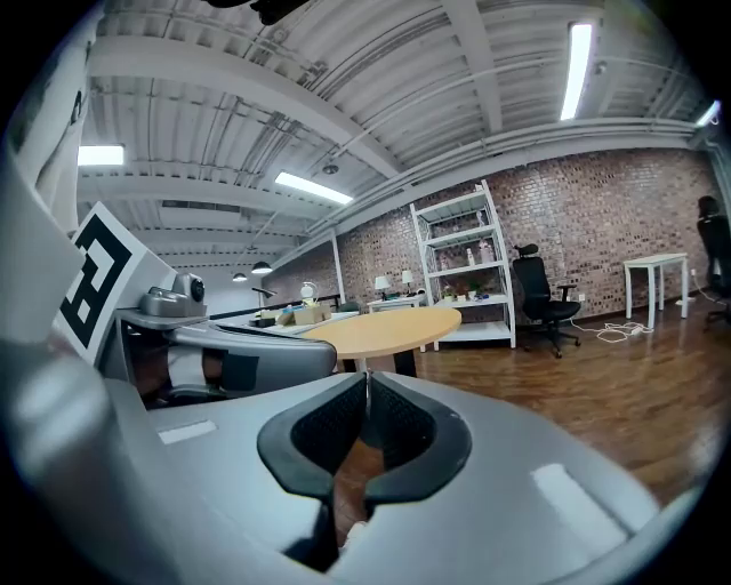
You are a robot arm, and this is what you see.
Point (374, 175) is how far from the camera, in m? Estimated at 2.823m.
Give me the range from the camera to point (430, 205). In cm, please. Somewhere near 266.2cm.
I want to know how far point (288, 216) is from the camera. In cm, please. The depth is 370.5cm.
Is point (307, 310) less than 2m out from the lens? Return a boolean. true
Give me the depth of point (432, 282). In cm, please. Point (432, 282) sits about 271.7cm away.
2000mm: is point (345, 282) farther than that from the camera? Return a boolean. true
